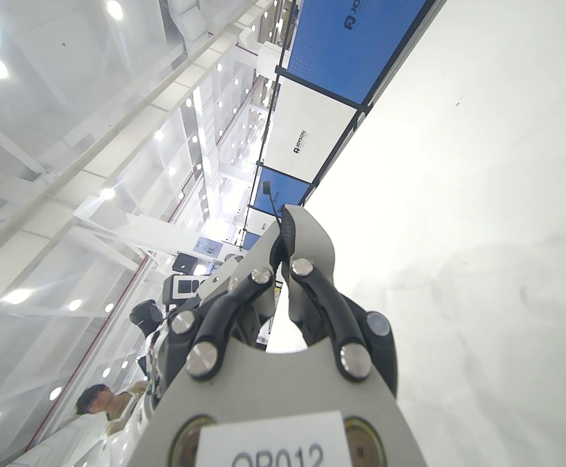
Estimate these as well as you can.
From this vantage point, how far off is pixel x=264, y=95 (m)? 8.915 m.
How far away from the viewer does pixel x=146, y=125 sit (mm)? 6233 mm.
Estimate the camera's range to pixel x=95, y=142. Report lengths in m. 6.056 m.
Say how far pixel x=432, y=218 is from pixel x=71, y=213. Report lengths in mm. 7564 mm.
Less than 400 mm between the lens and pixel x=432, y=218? Yes.
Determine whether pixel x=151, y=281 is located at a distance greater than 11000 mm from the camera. No.
